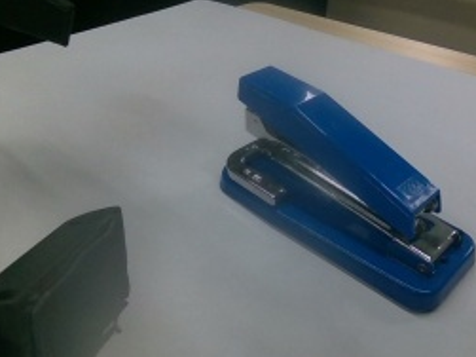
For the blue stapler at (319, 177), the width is 6 cm.
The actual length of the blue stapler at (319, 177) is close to 13 cm.
